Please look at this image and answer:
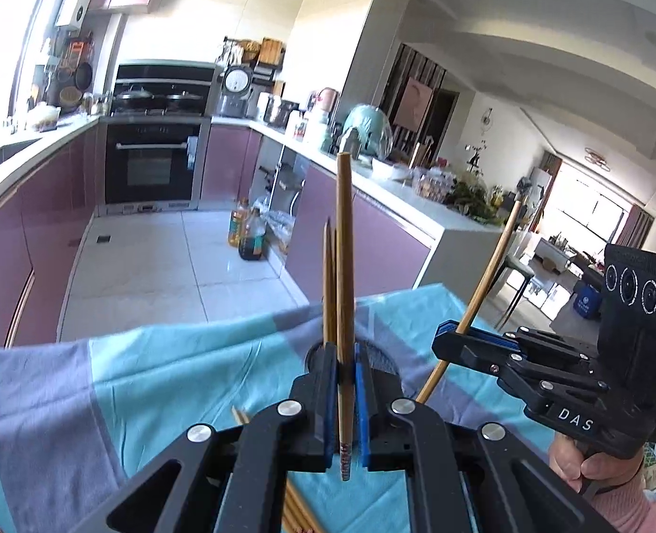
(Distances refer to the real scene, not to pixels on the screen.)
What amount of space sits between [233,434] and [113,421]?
0.241 meters

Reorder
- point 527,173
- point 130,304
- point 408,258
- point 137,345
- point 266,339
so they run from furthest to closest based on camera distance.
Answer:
point 527,173, point 130,304, point 408,258, point 266,339, point 137,345

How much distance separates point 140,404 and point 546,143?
7300mm

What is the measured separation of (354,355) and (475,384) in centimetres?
36.5

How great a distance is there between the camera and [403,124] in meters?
3.321

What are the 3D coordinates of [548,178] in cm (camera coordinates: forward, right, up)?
(477.8, 469.4, 195.5)

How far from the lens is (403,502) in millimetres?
208

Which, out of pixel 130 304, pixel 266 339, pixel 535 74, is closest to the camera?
pixel 266 339

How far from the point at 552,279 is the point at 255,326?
4.680 m

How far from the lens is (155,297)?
1298 mm

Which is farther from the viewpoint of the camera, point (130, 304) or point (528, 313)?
point (528, 313)

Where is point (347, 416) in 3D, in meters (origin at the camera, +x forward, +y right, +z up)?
(0.106, 0.007, -0.060)

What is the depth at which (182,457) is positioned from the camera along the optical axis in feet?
0.171

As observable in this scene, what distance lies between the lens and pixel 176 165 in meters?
1.899

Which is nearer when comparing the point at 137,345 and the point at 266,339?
the point at 137,345

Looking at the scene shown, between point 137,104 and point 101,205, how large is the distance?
0.797 meters

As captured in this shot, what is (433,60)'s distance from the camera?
2.970 m

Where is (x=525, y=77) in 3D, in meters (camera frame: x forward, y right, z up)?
(2.320, 2.291, 2.287)

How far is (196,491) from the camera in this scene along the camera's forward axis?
4.4cm

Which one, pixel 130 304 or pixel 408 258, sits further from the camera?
pixel 130 304

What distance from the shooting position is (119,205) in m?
1.787

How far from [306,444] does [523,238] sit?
5528 mm

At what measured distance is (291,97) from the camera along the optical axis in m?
2.098
